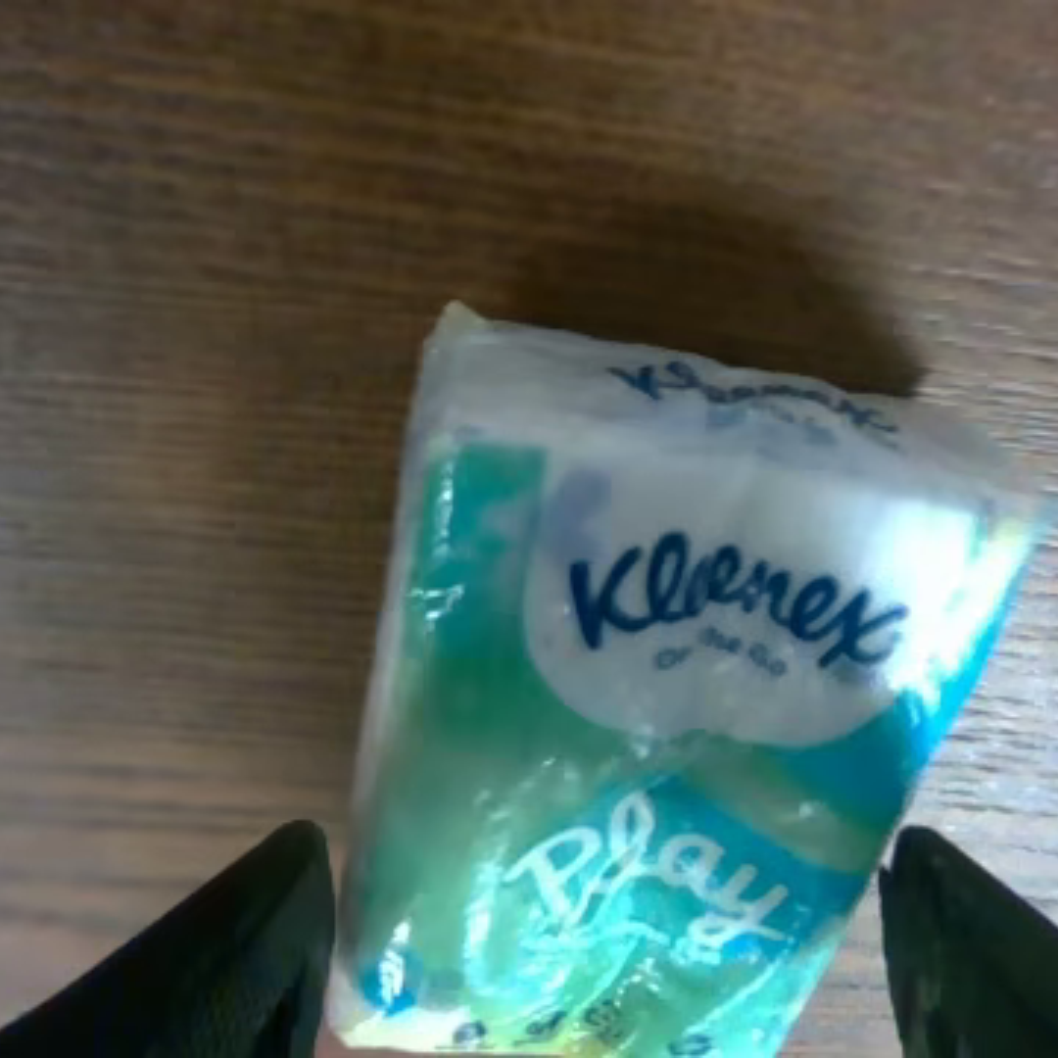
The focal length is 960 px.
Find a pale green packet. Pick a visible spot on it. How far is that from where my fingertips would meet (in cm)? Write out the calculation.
Where the fingertips would meet: at (600, 875), depth: about 9.5 cm
Pale green packet: at (712, 545), depth: about 7.2 cm
Ahead = object depth - fingertip depth = 7.2 - 9.5 = -2.3 cm
Right of the fingertips: about 0.8 cm
Down from the fingertips: about -3.3 cm
Straight-line distance = sqrt(ahead^2 + right^2 + down^2) = sqrt((-2.3)^2 + 0.8^2 + (-3.3)^2) = 4.1 cm
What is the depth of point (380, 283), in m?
0.091
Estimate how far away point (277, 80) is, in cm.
8.2
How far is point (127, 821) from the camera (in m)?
0.119
